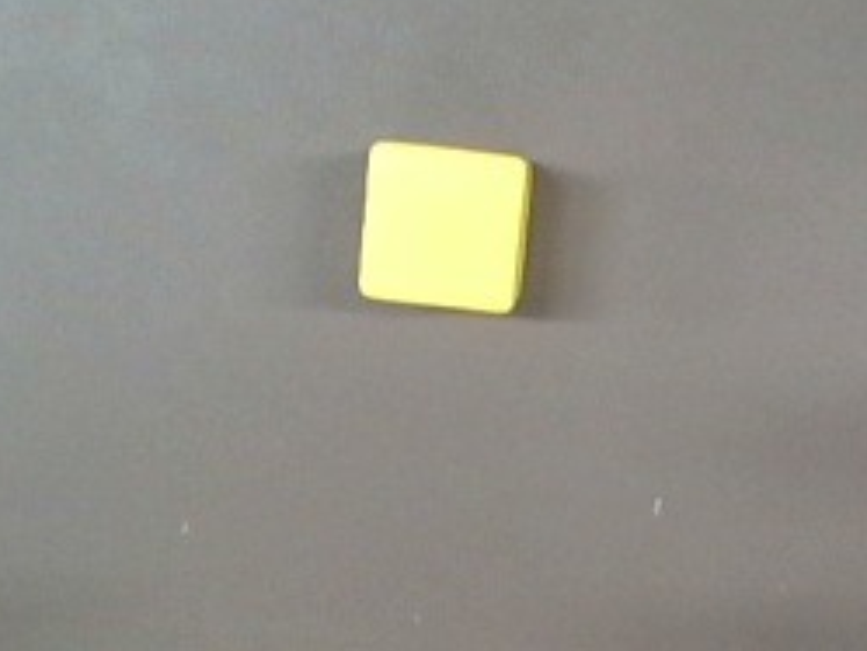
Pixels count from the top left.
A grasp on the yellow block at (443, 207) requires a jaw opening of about 50 mm.
